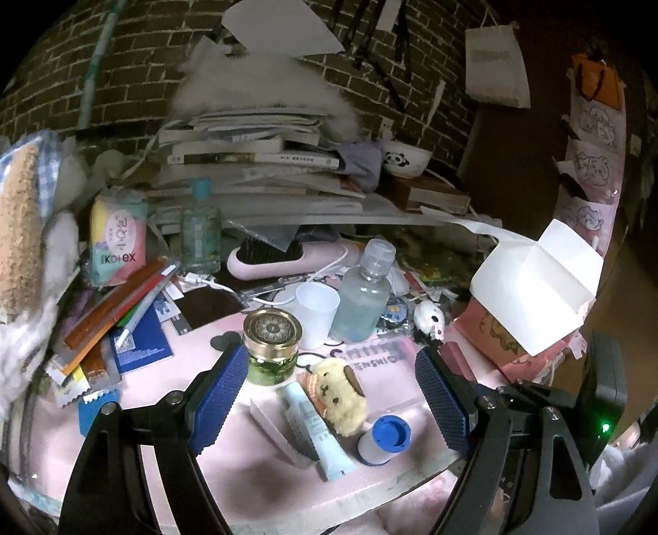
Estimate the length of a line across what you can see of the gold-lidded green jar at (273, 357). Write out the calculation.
Actual size ≈ 6.0 cm
Endpoints: (272, 307), (274, 385)
Apparent size = √((274 − 272)² + (385 − 307)²) = 78 px
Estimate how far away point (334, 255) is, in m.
0.340
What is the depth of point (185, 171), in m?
0.284
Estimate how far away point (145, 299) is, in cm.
20.0
